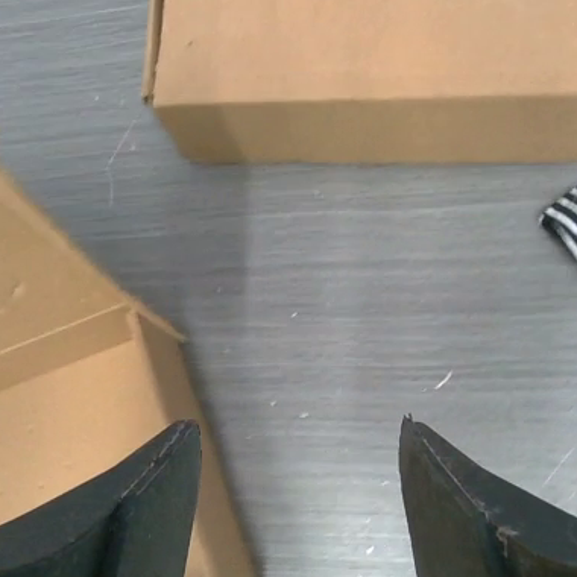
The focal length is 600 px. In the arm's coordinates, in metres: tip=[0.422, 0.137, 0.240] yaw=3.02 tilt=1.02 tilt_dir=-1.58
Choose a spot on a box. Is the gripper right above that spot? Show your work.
Box: at (261, 73)
Spot straight below the gripper: (364, 436)
Offset right in the image ≈ -0.049 m
Offset up in the image ≈ 0.203 m
Image right, in the arm's axes = (cos(yaw), sin(yaw)) = (cos(3.02), sin(3.02)) = (-0.993, 0.121)
Image up, in the arm's axes = (-sin(yaw), cos(yaw)) = (-0.121, -0.993)
Move = offset right × image right + offset up × image up = -0.049 × (-0.993, 0.121) + 0.203 × (-0.121, -0.993) = (0.024, -0.208) m
Target = tip + move = (0.422, 0.137) + (0.024, -0.208) = (0.446, -0.071) m
Distance to move = √(0.024² + (-0.208)²) = 0.209 m
Lined up (within 0.02 m)? 0.209 ≥ 0.02, so no
